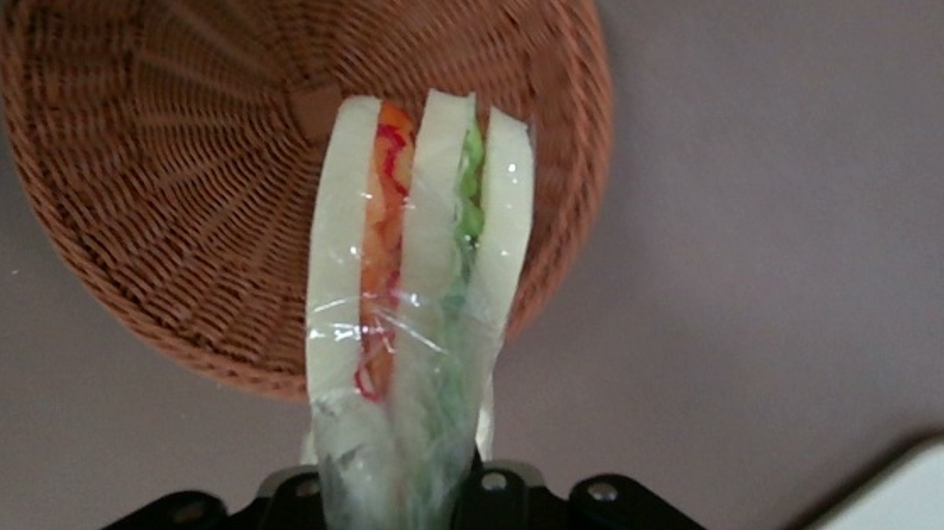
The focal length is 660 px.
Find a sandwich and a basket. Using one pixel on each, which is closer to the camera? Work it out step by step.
Sandwich: pixel (433, 242), depth ≈ 13.4 cm
Basket: pixel (211, 49), depth ≈ 34.0 cm
Depths: 13.4 < 34.0
Closer: sandwich
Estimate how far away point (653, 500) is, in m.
0.110
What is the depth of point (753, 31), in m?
0.336
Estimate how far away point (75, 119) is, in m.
0.335
